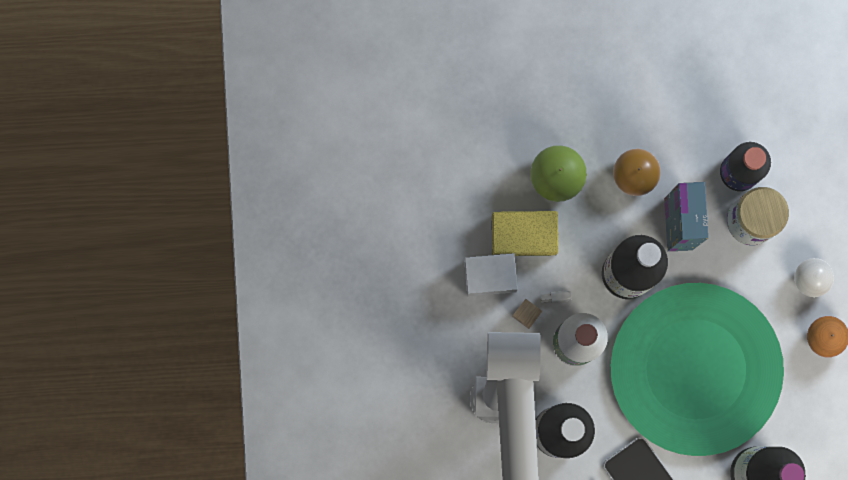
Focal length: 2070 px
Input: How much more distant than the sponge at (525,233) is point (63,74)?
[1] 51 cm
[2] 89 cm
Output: [2]
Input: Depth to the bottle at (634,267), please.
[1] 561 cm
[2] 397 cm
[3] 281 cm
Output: [3]
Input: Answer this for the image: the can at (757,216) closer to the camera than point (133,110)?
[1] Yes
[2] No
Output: [1]
